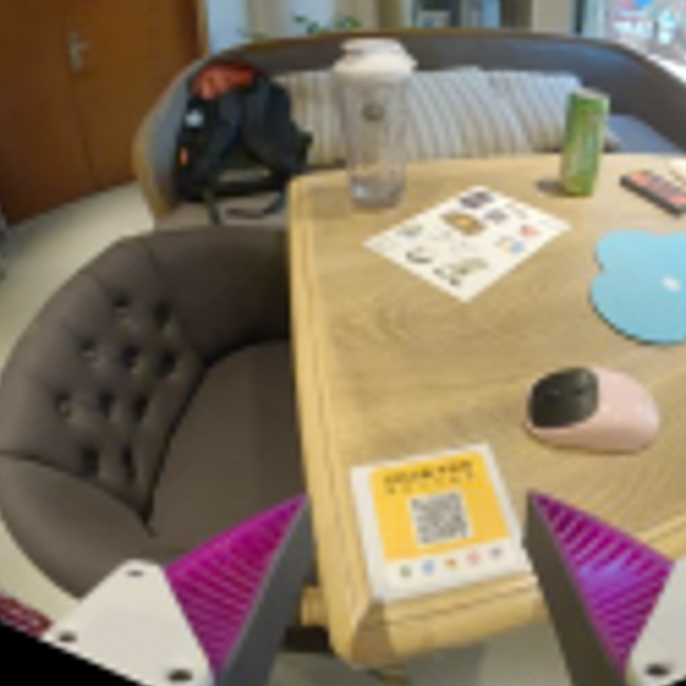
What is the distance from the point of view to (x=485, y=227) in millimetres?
547

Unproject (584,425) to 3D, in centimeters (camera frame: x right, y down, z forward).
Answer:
(16.8, 6.0, 30.5)

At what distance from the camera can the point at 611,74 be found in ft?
4.659

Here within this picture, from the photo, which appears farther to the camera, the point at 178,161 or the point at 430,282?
the point at 178,161

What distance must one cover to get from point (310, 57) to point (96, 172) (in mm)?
2169

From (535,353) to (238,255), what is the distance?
531 millimetres

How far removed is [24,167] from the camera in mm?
2666

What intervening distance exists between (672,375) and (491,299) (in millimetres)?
191

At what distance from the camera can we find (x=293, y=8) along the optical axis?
2.330 m

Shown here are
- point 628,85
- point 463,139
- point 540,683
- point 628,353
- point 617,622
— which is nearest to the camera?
point 617,622

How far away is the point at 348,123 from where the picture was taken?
533 millimetres

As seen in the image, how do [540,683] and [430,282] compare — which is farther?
[540,683]

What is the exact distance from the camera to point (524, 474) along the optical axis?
30.9 centimetres

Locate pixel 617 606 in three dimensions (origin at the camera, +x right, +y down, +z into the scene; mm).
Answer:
(56, 58, 78)

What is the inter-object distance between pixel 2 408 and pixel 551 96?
5.408 feet

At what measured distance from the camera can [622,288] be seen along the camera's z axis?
43.8 cm

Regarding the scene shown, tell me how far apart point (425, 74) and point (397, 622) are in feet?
5.177

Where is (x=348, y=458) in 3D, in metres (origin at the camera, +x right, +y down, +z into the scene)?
(0.003, 0.083, 0.340)

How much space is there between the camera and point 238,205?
1244 mm

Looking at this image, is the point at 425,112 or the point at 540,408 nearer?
the point at 540,408

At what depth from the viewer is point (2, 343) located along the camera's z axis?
1869mm

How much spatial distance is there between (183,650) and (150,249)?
2.438 ft

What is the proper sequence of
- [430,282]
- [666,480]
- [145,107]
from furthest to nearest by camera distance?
[145,107], [430,282], [666,480]
